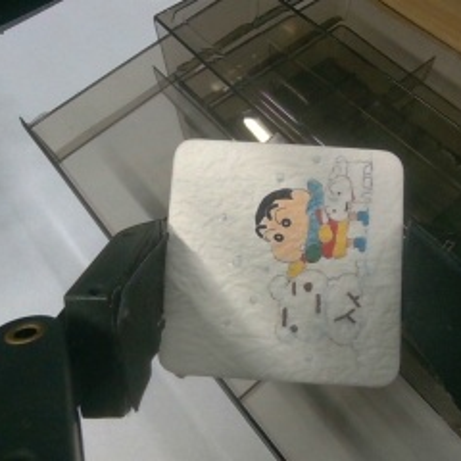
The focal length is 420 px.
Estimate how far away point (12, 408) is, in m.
0.051
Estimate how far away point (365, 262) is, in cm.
8.6
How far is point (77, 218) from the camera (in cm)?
27.0
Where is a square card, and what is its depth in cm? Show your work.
Position in the image: (283, 306)
Opposite edges: (278, 379), (291, 145)
Size in pixels = sqrt((291 - 278)^2 + (379 - 145)^2) = 234 px
Physical size: about 4.8 cm
Distance = focal length * physical size / size in pixels = 420 * 4.8 / 234 = 8.6 cm
